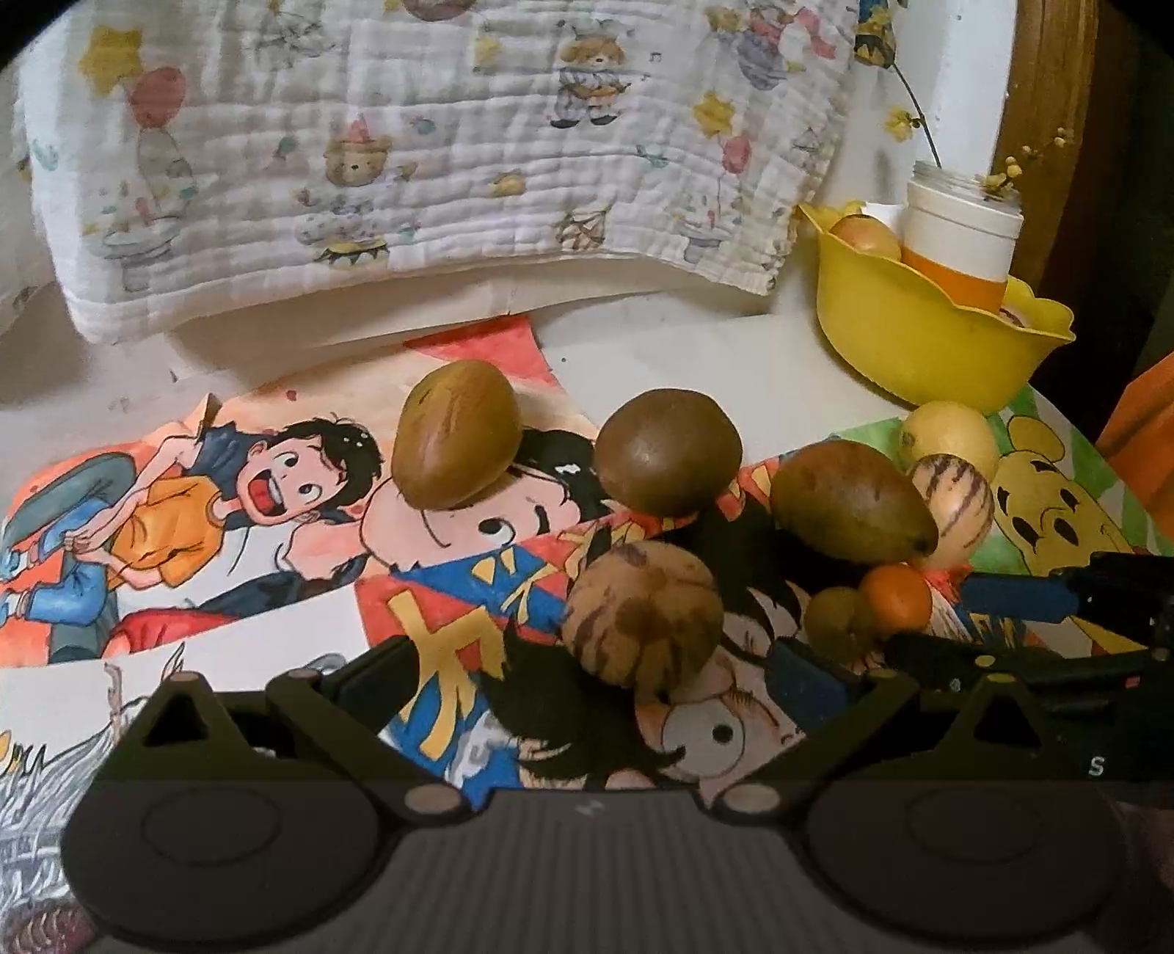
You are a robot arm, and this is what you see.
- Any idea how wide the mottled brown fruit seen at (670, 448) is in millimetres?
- Roughly 62 millimetres
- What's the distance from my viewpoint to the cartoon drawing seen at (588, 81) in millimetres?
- Roughly 211 millimetres
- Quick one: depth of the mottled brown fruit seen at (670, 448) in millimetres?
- Roughly 217 millimetres
